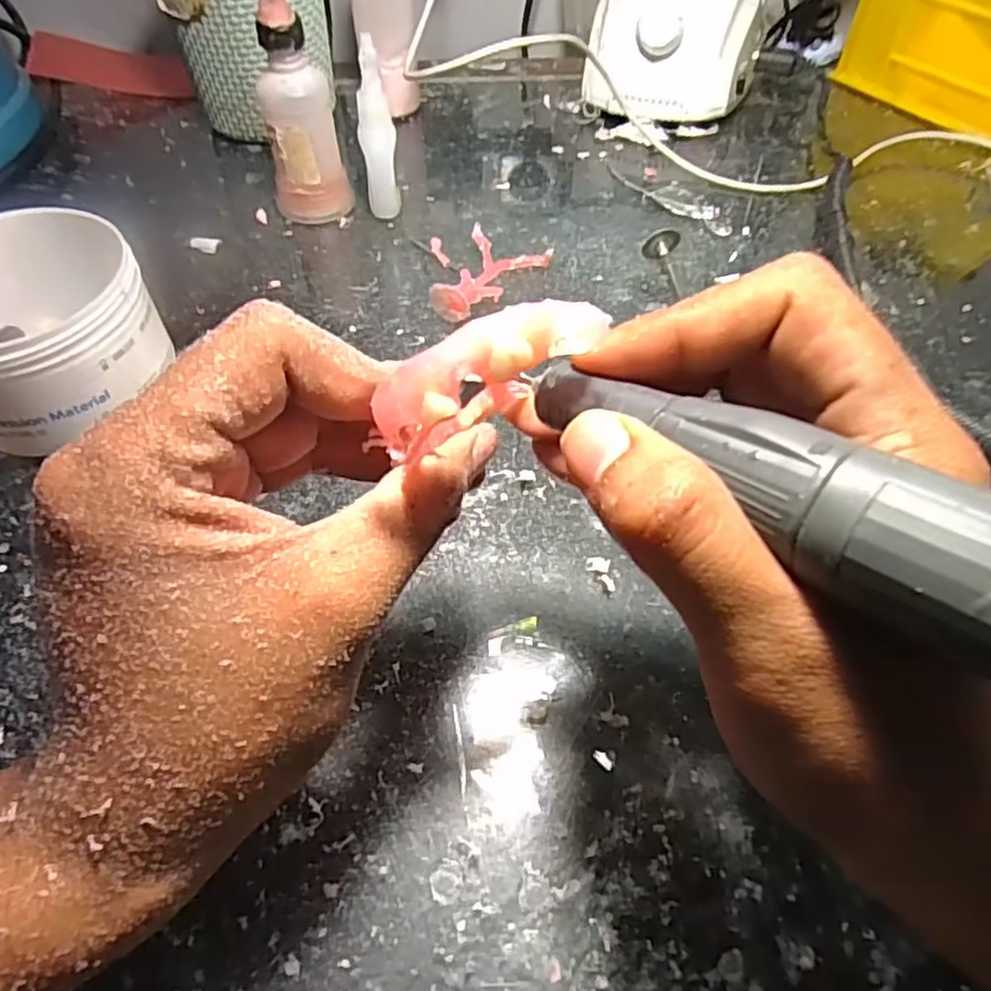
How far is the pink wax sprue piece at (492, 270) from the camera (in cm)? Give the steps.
Edges: (435, 312), (552, 249)
Actual size ≈ 6.8 cm
Size in pixels = √((552 − 435)² + (312 − 249)²) = 133 px
Focal length ≈ 700 px
Distance = focal length × actual size / size in pixels = 700 × 6.8 / 133 = 35.8 cm
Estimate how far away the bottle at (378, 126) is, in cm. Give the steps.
Edges: (370, 35), (383, 220)
Actual size ≈ 10.0 cm
Size in pixels = √((383 − 370)² + (220 − 35)²) = 185 px
Distance = focal length × actual size / size in pixels = 700 × 10.0 / 185 = 37.8 cm
